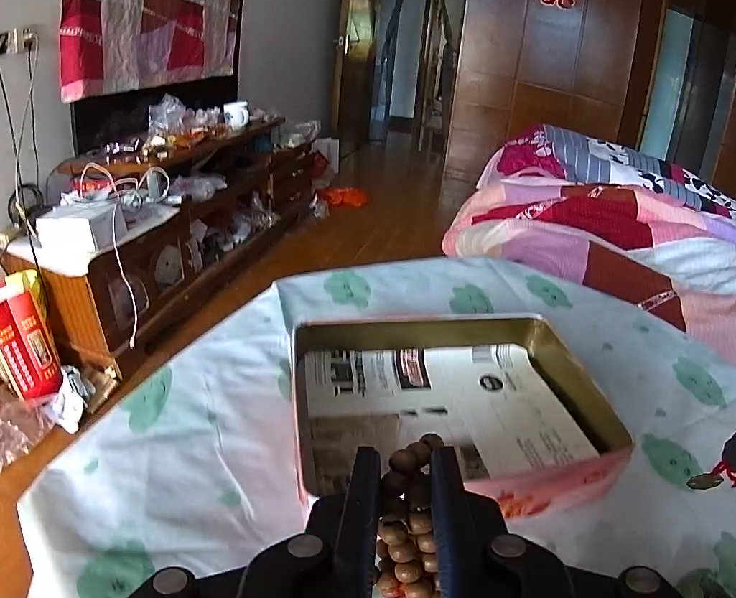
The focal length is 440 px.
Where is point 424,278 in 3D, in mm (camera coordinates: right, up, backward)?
(58, 22, -452)

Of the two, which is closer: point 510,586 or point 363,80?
point 510,586

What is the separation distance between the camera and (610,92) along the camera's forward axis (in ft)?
8.08

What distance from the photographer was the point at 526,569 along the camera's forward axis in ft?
0.21

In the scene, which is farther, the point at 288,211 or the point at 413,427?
the point at 288,211

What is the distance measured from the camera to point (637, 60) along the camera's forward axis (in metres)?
2.25

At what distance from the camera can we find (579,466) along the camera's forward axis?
0.21 metres

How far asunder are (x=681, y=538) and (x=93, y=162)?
1.52 meters

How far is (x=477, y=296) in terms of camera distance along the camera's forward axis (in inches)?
16.98

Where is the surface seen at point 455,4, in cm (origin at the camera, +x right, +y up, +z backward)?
(77.3, 288.7, -353.8)

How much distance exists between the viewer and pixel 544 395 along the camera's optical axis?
315mm

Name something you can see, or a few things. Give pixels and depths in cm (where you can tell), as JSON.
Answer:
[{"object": "cluttered wooden cabinet", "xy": [167, 225], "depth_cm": 118.5}, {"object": "patchwork quilt", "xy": [684, 254], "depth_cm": 69.9}, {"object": "open pink tin", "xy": [569, 380], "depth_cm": 29.6}, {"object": "small pendant", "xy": [704, 482]}, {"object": "floral cloth", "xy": [167, 462], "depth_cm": 23.5}]

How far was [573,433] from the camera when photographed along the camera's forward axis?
0.28 meters

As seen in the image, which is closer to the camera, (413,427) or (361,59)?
(413,427)

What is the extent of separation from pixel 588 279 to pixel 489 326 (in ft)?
1.22

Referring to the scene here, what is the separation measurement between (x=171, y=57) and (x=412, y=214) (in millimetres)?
1546

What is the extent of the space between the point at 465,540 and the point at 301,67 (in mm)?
2889

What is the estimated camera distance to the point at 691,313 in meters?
0.56
